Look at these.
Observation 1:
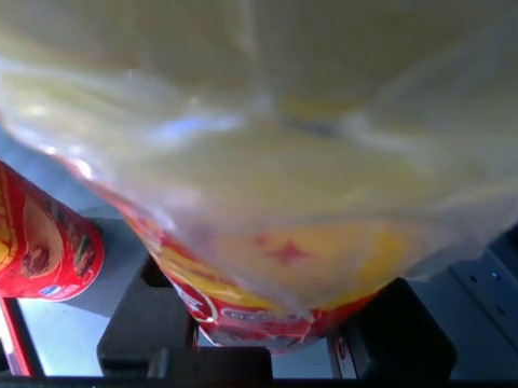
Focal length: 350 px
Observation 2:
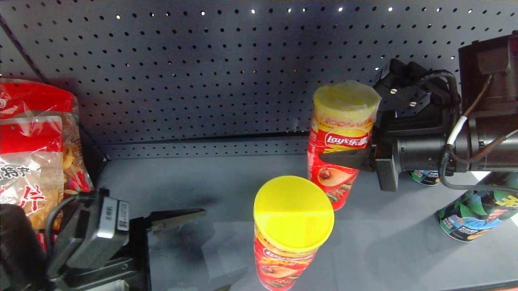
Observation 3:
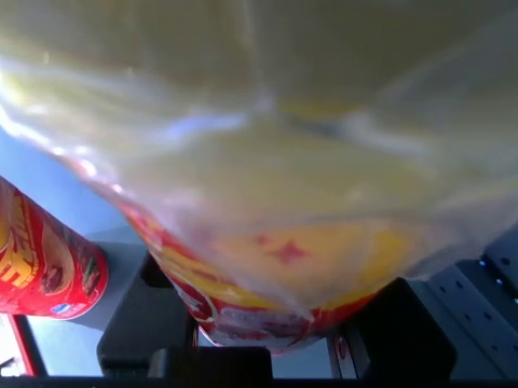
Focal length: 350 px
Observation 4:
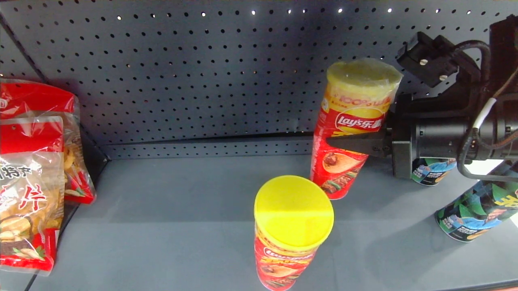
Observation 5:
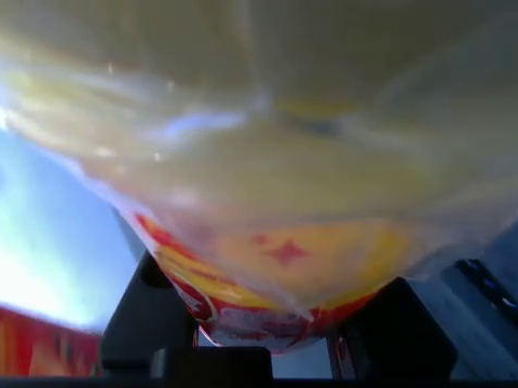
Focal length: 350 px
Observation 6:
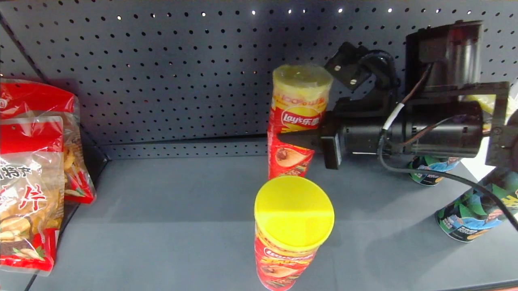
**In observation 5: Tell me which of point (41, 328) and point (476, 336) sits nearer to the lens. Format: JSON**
{"estimate": "point (41, 328)"}

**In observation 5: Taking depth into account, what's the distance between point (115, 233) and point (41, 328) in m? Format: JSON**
{"estimate_m": 0.123}

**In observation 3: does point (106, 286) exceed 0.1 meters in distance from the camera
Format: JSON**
{"estimate": true}

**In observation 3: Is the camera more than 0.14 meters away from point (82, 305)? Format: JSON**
{"estimate": true}

